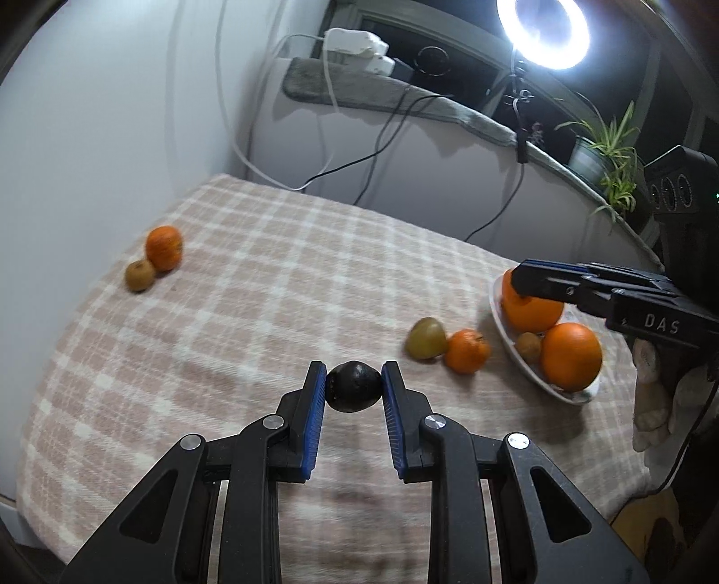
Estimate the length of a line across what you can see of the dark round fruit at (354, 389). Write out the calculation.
Real size ≈ 2.3 cm
Edge pixels: (354, 360), (354, 412)
Apparent size = 412 - 360 = 52 px
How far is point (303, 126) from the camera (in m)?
0.429
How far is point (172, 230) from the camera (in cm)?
19.7
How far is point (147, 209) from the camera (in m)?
0.224
